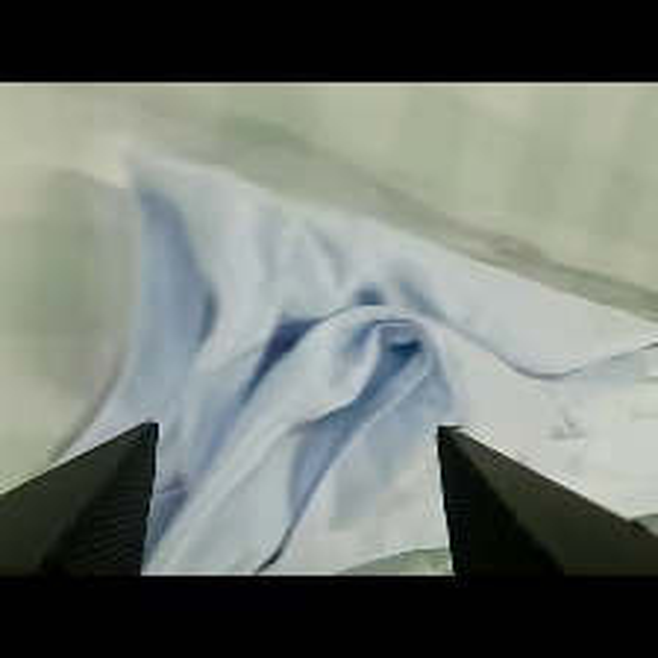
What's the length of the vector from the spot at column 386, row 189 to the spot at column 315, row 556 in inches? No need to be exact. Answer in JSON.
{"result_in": 7}
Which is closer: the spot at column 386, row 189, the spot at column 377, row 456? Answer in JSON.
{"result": "spot at column 386, row 189"}
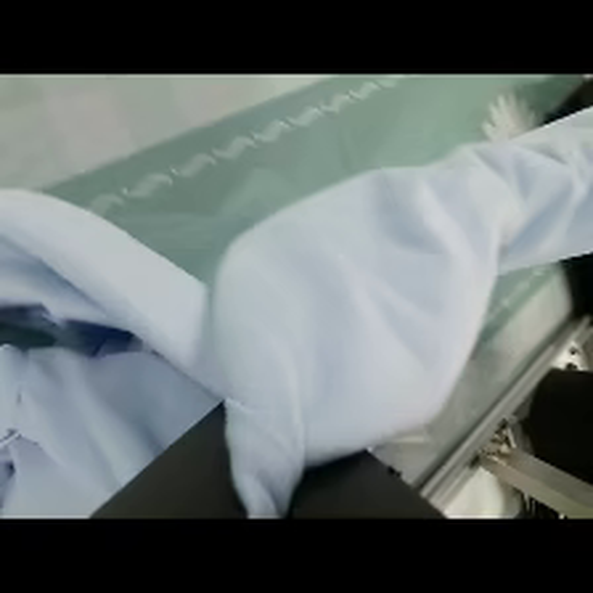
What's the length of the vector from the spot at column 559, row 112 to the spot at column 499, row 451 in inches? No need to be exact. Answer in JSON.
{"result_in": 15}
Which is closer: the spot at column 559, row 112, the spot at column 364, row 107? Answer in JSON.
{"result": "spot at column 364, row 107"}
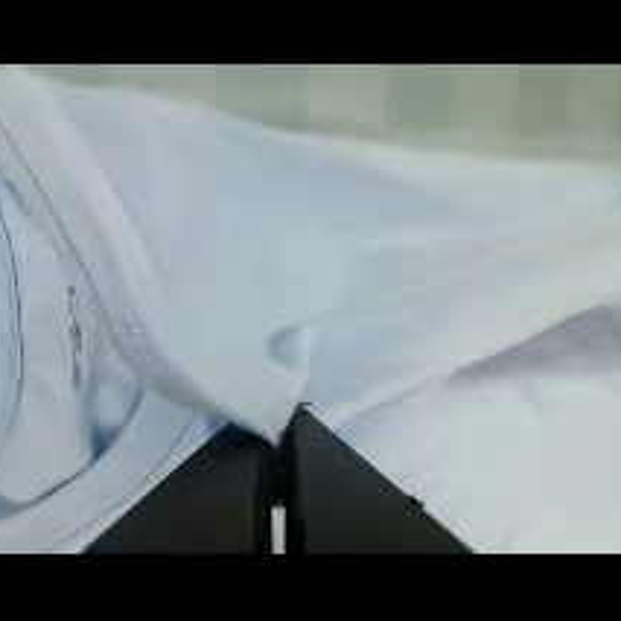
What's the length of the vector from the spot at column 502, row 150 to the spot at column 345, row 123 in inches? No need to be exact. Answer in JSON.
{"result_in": 4}
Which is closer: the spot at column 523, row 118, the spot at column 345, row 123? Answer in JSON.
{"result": "spot at column 345, row 123"}
